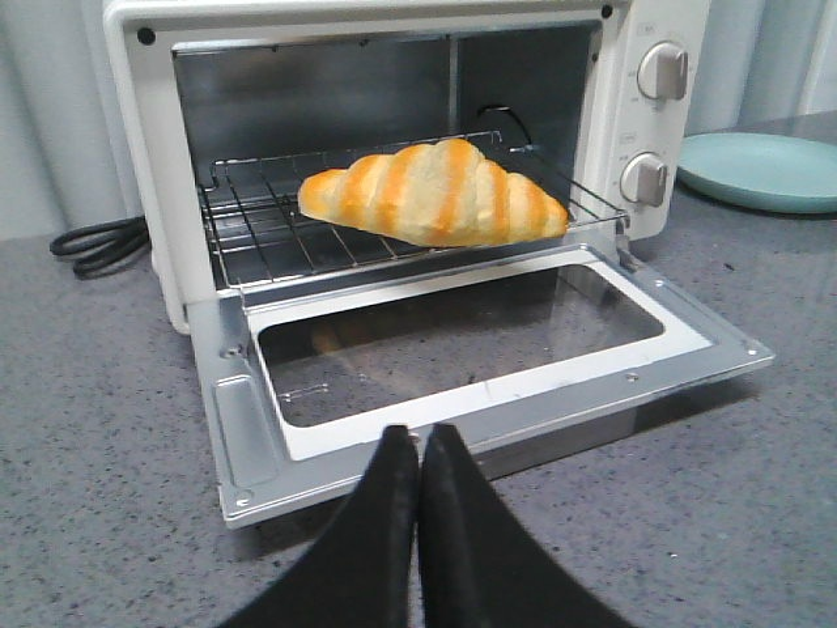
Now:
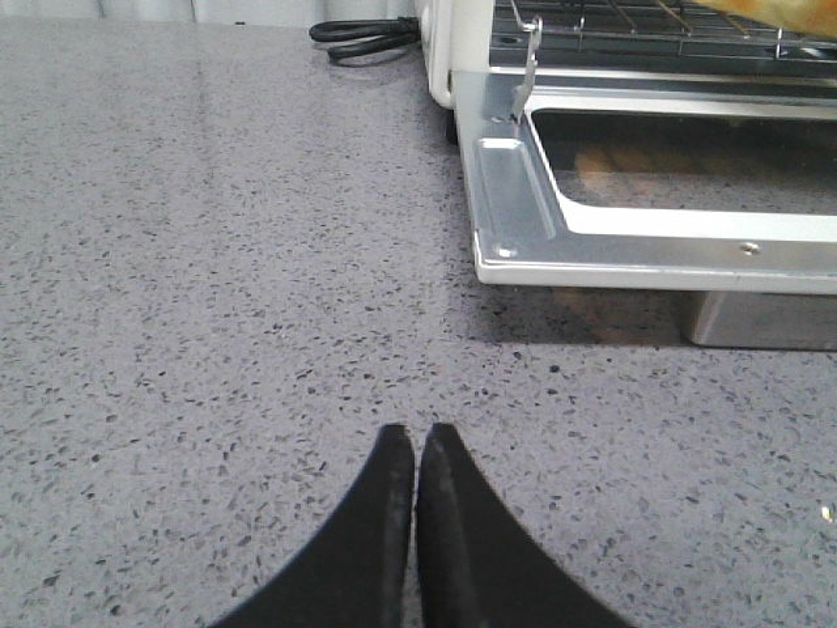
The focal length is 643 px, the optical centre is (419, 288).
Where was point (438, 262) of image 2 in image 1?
[205, 489]
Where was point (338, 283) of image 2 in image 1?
[120, 541]
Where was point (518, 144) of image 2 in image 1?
[247, 378]
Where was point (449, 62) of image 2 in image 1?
[180, 295]
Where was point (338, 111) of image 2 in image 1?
[93, 339]
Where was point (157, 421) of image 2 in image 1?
out of view
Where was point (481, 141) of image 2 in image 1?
[217, 383]
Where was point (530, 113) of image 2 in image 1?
[256, 335]
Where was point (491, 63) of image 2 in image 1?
[218, 292]
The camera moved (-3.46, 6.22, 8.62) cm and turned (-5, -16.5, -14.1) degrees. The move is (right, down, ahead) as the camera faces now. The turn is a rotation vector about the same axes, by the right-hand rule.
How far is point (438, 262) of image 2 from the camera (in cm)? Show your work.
Match in image 1: (205, 489)
Lens distortion: small
Corrected for the turn = (205, 489) rotated by (5, 16.5, 14.1) degrees = (366, 388)
Disparity in y = 388 − 262 = 126 px
Pixels from centre = 388 − 288 = 100 px
Depth = (focal length × move down − pixels from centre × move ahead) / disparity = (643 × 6.22 − 100 × 8.62) / 126 = (3999.46 − 862) / 126 = 3137.46 / 126 = 24.9 cm
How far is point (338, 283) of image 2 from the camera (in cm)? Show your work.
Match in image 1: (120, 541)
Lens distortion: small
Corrected for the turn = (120, 541) rotated by (5, 16.5, 14.1) degrees = (288, 409)
Disparity in y = 409 − 283 = 126 px
Pixels from centre = 409 − 288 = 121 px
Depth = (focal length × move down − pixels from centre × move ahead) / disparity = (643 × 6.22 − 121 × 8.62) / 126 = (3999.46 − 1043.02) / 126 = 2956.44 / 126 = 23.5 cm
